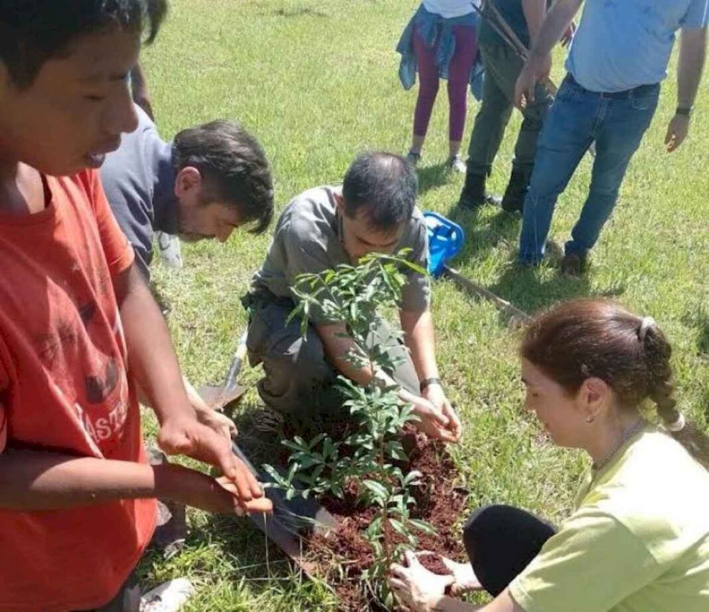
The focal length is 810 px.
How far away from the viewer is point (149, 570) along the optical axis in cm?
242

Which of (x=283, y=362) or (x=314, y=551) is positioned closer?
(x=314, y=551)

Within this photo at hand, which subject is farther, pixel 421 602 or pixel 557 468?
pixel 557 468

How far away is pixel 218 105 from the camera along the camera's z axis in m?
7.12

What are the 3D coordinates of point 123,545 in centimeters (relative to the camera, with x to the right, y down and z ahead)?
(-47, 48, 163)

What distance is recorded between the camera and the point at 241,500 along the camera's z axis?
4.87 feet

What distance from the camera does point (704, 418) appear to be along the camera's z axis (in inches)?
125

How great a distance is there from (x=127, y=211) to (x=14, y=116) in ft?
4.78

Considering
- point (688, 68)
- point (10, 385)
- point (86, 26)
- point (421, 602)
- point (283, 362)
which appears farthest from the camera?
point (688, 68)

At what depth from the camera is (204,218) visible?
2.66 m

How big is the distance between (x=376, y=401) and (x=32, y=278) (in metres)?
1.01

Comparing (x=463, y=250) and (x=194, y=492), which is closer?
(x=194, y=492)

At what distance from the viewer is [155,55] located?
903 cm

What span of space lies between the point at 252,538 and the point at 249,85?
6.10 metres

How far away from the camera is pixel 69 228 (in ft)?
4.43

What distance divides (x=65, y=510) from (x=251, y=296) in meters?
1.71

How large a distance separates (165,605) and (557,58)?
347 inches

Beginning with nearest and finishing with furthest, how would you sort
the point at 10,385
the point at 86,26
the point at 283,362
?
the point at 86,26 < the point at 10,385 < the point at 283,362

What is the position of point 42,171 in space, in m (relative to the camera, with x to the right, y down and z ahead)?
(-0.45, -0.20, 1.17)

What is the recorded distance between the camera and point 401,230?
8.43 feet

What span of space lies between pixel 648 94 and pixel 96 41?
3514mm

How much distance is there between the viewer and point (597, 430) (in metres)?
1.79

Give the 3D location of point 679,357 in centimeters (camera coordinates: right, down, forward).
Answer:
(145, 23, 359)
